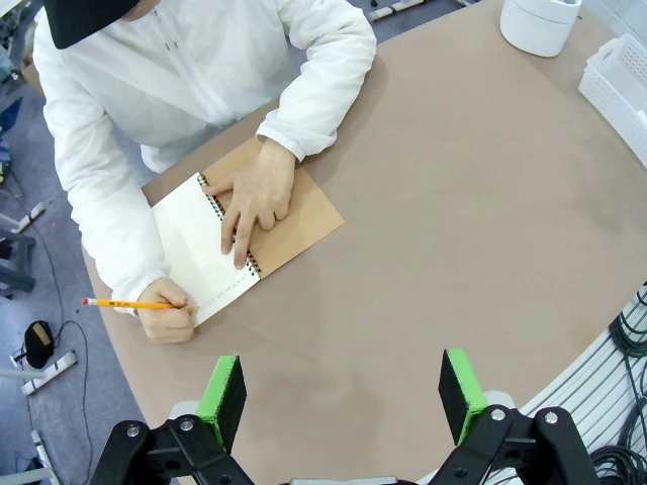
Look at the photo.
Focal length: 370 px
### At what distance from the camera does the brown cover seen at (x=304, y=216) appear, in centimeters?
Close to 51.0 centimeters.

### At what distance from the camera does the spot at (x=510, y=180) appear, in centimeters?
Close to 48.3 centimeters.

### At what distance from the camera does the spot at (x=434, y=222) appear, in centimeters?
Close to 48.2 centimeters.

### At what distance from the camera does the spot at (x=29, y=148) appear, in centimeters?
Close to 182.3 centimeters.

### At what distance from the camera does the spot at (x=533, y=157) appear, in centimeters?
Close to 48.6 centimeters.

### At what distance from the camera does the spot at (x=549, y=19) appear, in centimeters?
Close to 44.1 centimeters.

